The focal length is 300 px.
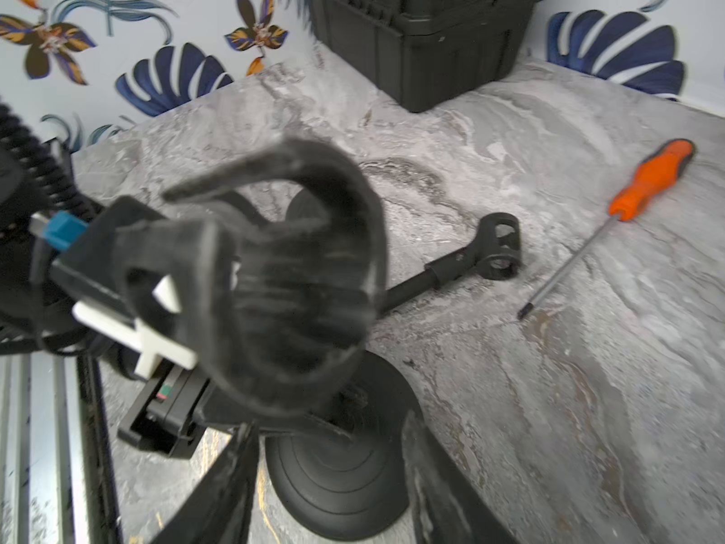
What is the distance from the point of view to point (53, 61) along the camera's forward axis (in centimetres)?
43.7

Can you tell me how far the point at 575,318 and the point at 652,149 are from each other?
0.257 metres

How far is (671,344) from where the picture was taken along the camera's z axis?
0.837 feet

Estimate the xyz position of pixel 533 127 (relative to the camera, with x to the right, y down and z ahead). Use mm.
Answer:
(222, -178, 422)

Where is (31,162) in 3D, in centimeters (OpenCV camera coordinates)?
(-11.1, -3.4, 9.0)

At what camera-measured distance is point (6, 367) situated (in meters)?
0.256

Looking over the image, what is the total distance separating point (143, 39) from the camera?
497 millimetres

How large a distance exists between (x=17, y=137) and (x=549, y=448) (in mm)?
307

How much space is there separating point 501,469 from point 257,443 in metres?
0.186

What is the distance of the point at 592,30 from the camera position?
0.480 metres

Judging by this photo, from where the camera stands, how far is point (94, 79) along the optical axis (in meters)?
0.483

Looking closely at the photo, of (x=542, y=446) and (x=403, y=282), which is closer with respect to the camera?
(x=542, y=446)

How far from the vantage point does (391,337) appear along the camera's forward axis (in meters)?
0.265

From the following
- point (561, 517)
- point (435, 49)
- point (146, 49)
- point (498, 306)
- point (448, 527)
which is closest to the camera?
point (448, 527)

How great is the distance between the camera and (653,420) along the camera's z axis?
0.226 meters

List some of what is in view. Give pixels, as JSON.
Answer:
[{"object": "clip", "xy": [289, 273]}]

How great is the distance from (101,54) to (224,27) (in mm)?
224

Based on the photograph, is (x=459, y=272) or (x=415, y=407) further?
(x=459, y=272)
